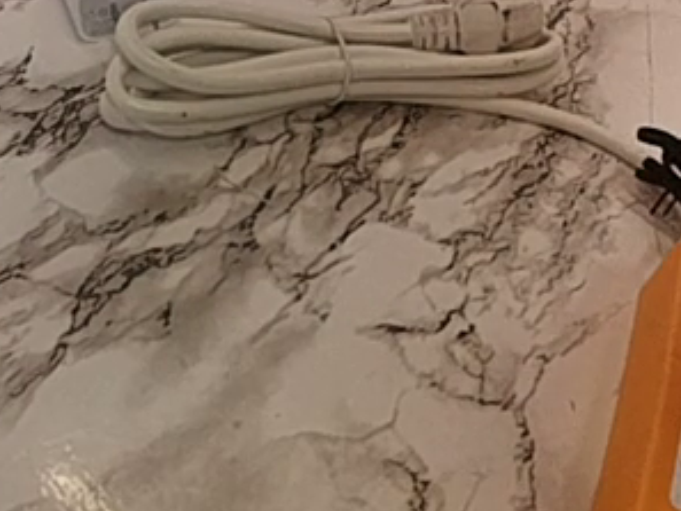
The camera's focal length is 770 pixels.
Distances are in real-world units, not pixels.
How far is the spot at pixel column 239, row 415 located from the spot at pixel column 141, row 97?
10.8 centimeters
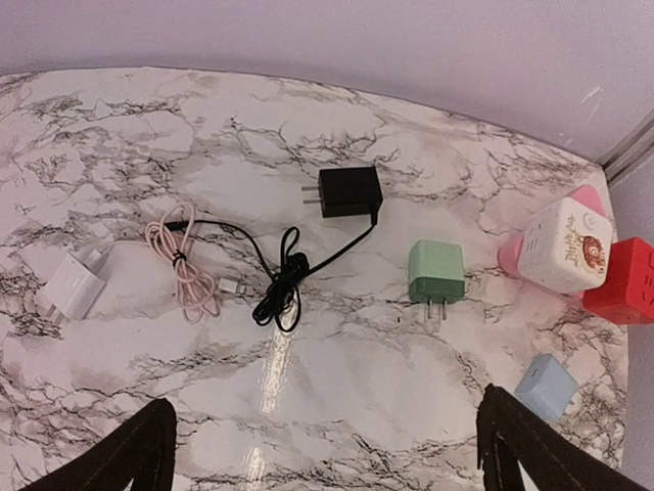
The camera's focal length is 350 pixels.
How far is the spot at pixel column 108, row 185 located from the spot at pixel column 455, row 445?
38.5 centimeters
